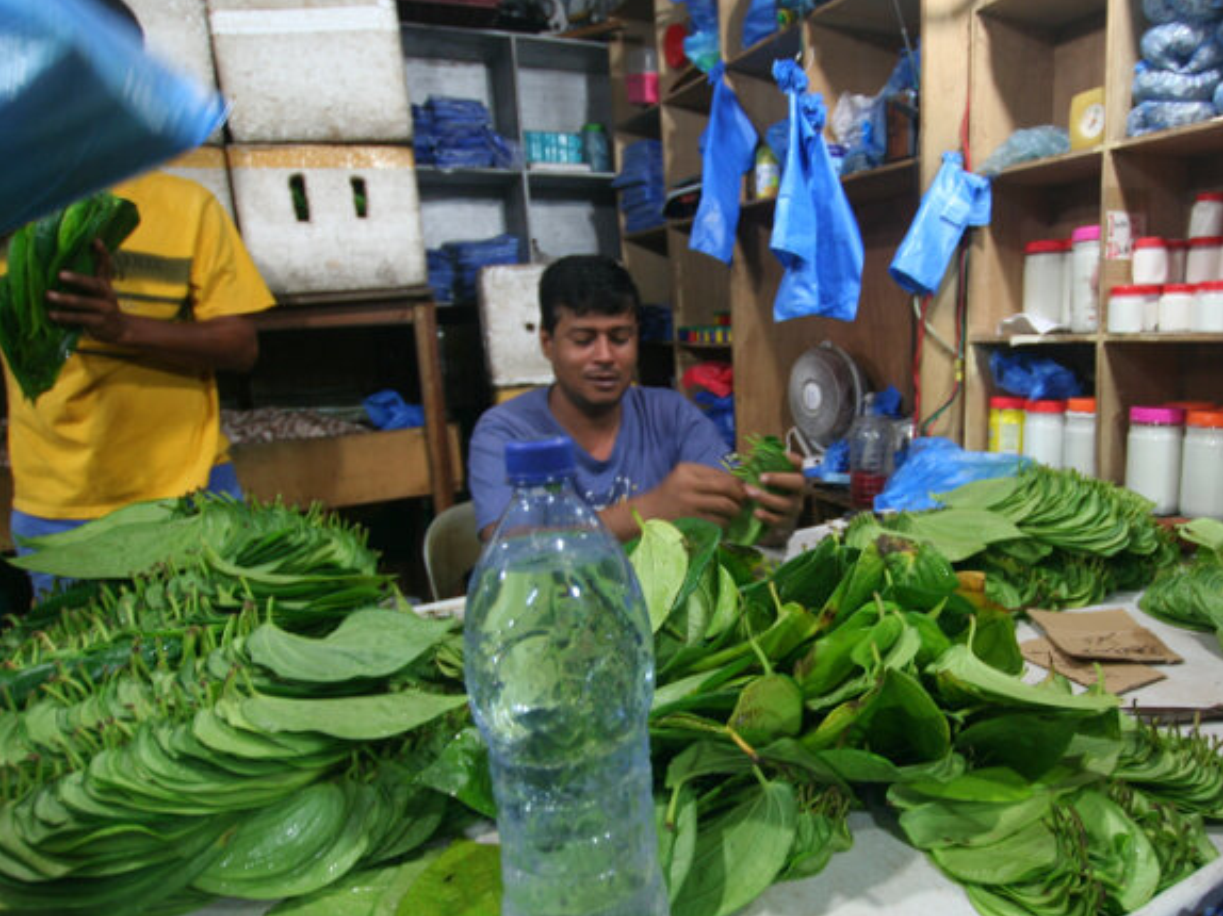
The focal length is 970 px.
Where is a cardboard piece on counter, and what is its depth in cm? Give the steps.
Position in the image: (1104, 638)
Opposite edges: (1028, 614), (1179, 657)
Span in pixels = sqrt((1179 - 1028)^2 + (657 - 614)^2) = 157 px
Physical span: about 17.5 cm
Depth = focal length * physical span / span in pixels = 970 * 17.5 / 157 = 108.1 cm
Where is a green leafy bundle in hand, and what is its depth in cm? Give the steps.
Position in the image: (37, 280)
Opposite edges: (11, 371), (99, 192)
Span in pixels = sqrt((99 - 11)^2 + (371 - 192)^2) = 199 px
Physical span: about 26.7 cm
Depth = focal length * physical span / span in pixels = 970 * 26.7 / 199 = 130.1 cm
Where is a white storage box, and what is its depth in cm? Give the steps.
Position in the image: (310, 64)
Opposite edges: (212, 26), (410, 105)
Span in pixels = sqrt((410 - 212)^2 + (105 - 26)^2) = 213 px
Physical span: about 49.2 cm
Depth = focal length * physical span / span in pixels = 970 * 49.2 / 213 = 224.1 cm
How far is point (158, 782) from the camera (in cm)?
68.2
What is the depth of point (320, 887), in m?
0.727
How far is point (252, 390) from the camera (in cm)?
301.4
